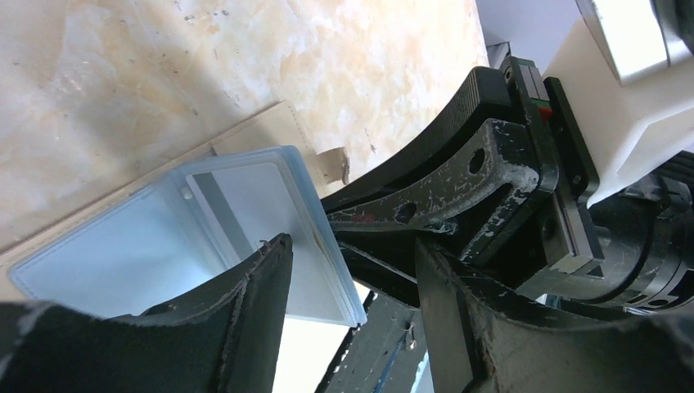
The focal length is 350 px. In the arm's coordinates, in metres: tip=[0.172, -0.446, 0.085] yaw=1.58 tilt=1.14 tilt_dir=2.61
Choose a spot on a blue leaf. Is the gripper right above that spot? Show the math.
Blue leaf: at (245, 229)
Where the gripper would land: (352, 242)
Error right in the picture ~ -0.024 m
Error up in the picture ~ 0.004 m
Picture right, in the arm's axes = (cos(yaw), sin(yaw)) = (cos(1.58), sin(1.58)) = (-0.009, 1.000)
Picture up, in the arm's axes = (-sin(yaw), cos(yaw)) = (-1.000, -0.009)
Move = error right * picture right + error up * picture up = -0.024 * (-0.009, 1.000) + 0.004 * (-1.000, -0.009) = (-0.004, -0.024) m
New position = tip + move = (0.172, -0.446) + (-0.004, -0.024) = (0.168, -0.470) m
Length of the move = sqrt((-0.004)**2 + (-0.024)**2) = 0.024 m
Lined up (within 0.02 m)? 0.024 >= 0.02, so no
